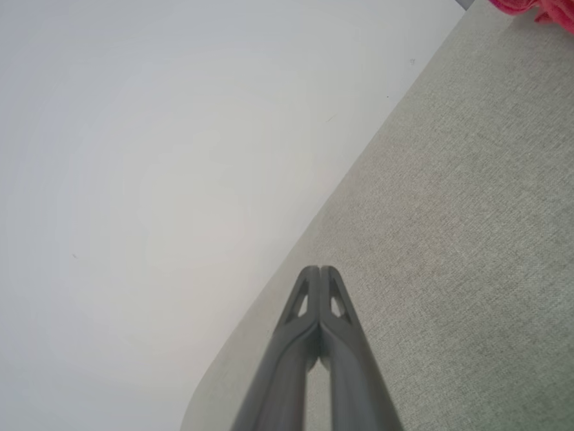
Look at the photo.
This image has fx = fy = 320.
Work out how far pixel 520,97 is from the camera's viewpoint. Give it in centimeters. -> 18.1 centimeters.
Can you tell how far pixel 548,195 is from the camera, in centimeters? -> 14.3 centimeters.
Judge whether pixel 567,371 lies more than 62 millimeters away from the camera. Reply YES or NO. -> YES.
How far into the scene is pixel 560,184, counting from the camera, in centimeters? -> 13.9 centimeters.
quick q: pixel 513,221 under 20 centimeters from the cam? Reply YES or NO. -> YES.
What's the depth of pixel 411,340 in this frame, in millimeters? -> 186 millimeters.
